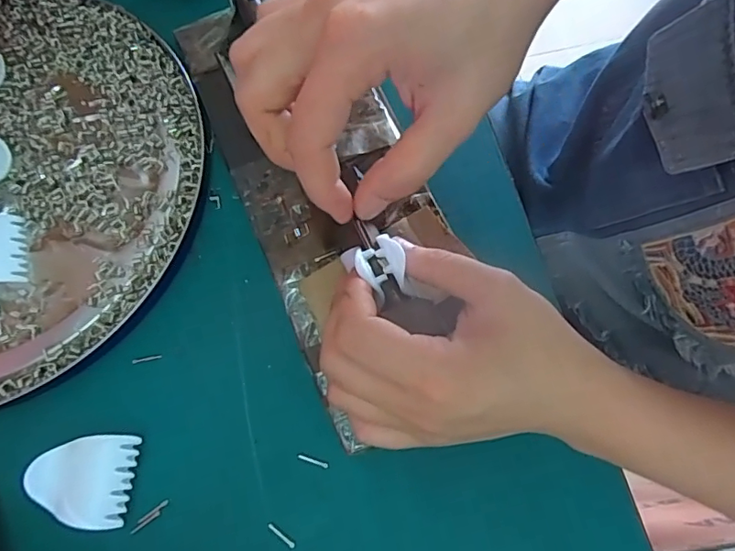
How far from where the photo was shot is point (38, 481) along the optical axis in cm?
25.3

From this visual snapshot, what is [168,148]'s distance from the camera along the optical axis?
0.307 metres

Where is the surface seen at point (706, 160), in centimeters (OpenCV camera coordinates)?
(18.1, -6.1, 26.8)

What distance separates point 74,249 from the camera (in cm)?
29.3

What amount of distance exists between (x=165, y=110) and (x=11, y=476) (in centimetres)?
21.0

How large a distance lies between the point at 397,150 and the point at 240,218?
136mm

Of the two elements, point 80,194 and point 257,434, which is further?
point 80,194

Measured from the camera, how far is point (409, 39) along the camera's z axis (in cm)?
16.9

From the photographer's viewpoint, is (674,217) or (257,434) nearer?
(257,434)

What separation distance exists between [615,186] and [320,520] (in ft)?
0.911

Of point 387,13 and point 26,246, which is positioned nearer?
point 387,13

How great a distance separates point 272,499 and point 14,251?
193 millimetres

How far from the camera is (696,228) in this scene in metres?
0.297

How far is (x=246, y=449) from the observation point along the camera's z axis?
0.883ft

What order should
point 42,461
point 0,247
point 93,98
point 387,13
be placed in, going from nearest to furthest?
point 387,13, point 42,461, point 0,247, point 93,98

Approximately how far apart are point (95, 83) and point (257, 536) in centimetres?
27.7

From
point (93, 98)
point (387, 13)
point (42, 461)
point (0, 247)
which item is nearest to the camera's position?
point (387, 13)

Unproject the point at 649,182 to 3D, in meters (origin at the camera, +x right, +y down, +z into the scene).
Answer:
(0.175, -0.058, 0.314)

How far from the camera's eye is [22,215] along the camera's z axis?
0.972 ft

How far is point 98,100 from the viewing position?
0.316 m

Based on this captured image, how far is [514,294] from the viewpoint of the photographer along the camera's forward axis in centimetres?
22.7

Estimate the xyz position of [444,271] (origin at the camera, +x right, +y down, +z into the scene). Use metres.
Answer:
(0.035, -0.002, 0.232)

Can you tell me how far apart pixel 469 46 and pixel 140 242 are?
209mm
